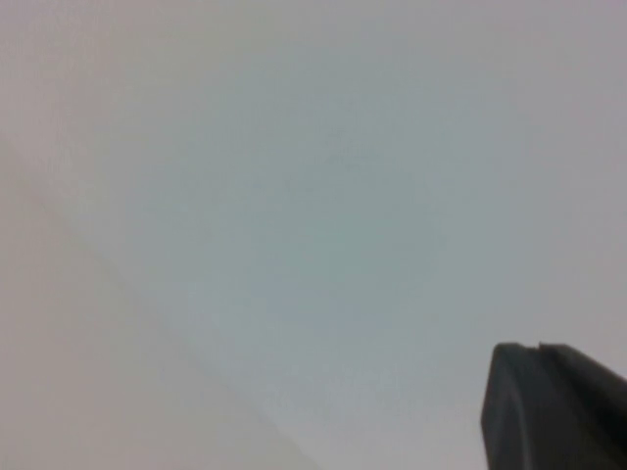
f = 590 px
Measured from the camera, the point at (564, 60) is 275 mm away.
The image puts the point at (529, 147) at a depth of 294 mm.
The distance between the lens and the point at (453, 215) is 305 mm.
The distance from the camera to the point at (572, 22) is 272 mm.
